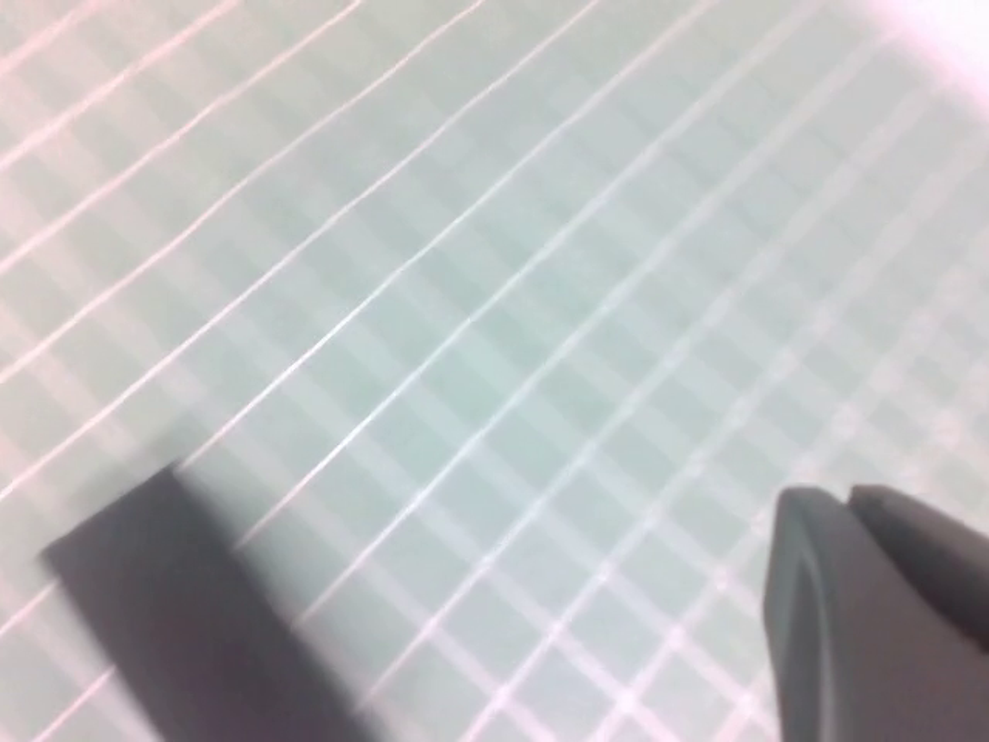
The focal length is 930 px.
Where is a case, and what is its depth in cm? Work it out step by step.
Location: (172, 619)
Endpoints: (134, 698), (270, 601)
Span in the image = √((270 - 134)² + (698 - 601)²) = 167 px
Actual span ≈ 7.1 cm
Depth = focal length × actual span / span in the image = 930 × 7.1 / 167 = 39.5 cm
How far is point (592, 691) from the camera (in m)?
0.453
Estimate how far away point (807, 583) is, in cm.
10.2
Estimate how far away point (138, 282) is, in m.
0.491
